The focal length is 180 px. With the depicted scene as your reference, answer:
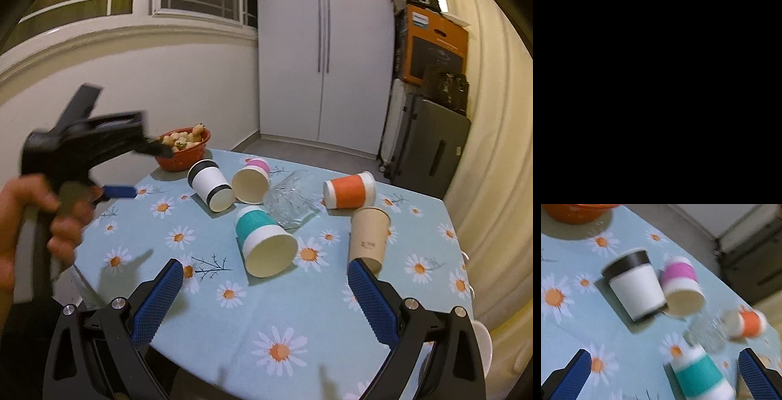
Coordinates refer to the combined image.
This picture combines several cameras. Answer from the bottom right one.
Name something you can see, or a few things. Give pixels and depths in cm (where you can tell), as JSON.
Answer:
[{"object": "black-and-white cup", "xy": [636, 289], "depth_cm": 23.9}, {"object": "orange cup", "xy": [748, 324], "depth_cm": 36.7}, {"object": "clear glass", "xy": [705, 336]}, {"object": "teal-banded cup", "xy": [702, 382], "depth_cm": 23.0}, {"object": "pink-banded cup", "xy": [682, 289], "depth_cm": 27.1}]

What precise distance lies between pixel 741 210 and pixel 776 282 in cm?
66.2

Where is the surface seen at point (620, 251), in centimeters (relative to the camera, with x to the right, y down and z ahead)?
(-7.5, -9.1, 32.2)

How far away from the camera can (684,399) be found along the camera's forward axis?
26.5 centimetres

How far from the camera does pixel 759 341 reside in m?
0.48

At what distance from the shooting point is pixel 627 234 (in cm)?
35.3

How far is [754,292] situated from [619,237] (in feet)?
3.82

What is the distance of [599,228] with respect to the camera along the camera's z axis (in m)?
0.32

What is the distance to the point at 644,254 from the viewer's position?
24.9 cm

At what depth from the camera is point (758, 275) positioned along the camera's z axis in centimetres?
112.0

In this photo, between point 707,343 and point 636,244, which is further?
point 636,244

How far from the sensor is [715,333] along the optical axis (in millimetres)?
291

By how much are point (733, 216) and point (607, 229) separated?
1.38 meters

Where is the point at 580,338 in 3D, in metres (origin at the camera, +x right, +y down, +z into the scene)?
(-0.104, 0.047, 0.220)

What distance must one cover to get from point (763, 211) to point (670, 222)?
0.75 m

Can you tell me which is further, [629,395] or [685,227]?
[685,227]

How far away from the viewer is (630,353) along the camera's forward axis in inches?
9.95

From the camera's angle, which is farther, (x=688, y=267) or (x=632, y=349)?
(x=688, y=267)
